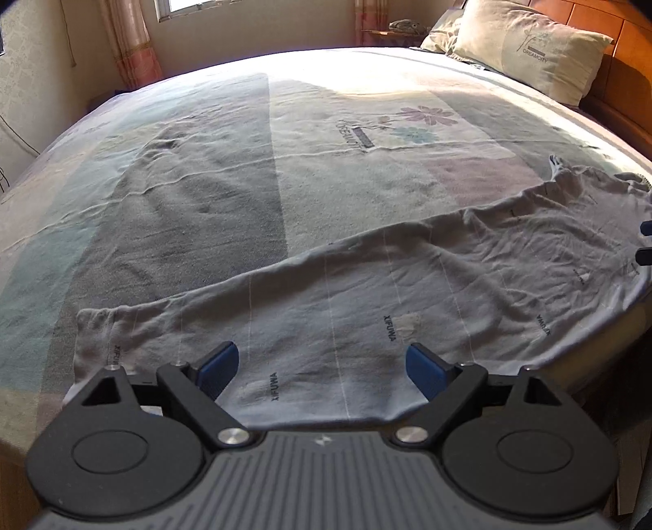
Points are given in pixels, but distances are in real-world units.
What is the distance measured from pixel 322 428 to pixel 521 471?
12.8 centimetres

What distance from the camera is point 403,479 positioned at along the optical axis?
0.142 ft

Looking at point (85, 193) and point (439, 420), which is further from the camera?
point (85, 193)

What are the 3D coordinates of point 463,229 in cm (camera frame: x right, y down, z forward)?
(12.2, -3.9, 24.2)

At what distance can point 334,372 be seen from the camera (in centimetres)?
17.3

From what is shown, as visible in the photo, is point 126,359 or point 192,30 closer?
point 126,359

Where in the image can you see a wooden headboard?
(624, 94)

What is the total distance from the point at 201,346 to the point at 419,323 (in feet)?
0.471

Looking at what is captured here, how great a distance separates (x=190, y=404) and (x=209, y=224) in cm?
23.1

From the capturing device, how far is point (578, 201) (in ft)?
0.902

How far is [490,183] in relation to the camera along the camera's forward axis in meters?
0.305

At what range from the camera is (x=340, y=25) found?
6.019ft

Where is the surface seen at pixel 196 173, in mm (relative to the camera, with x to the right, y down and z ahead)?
(-156, -125, 339)

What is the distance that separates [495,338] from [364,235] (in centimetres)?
12.5

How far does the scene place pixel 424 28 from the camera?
1.390 m

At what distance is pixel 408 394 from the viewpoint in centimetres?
16.0

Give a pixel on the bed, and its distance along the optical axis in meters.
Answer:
[228, 171], 0.334 meters

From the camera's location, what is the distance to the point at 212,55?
182.5 cm

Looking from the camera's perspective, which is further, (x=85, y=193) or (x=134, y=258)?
(x=85, y=193)
